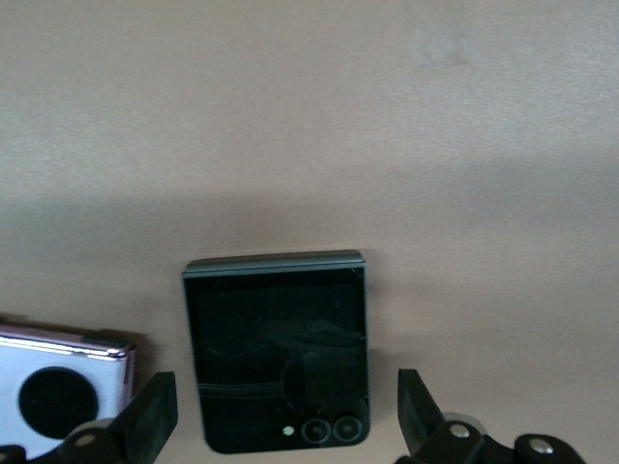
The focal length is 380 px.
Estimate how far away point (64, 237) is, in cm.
15.3
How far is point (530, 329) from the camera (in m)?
0.164
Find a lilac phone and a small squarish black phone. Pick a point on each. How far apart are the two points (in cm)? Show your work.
Lilac phone: pixel (58, 396), depth ~ 14.9 cm
Small squarish black phone: pixel (278, 353), depth ~ 14.9 cm
Gap across the image ~ 9.0 cm
Depth gap = 14.9 - 14.9 = 0.0 cm
Distance = sqrt(gap across the image**2 + depth gap**2) = sqrt(9.0**2 + 0.0**2) = 9.0 cm
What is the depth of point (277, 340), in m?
0.149
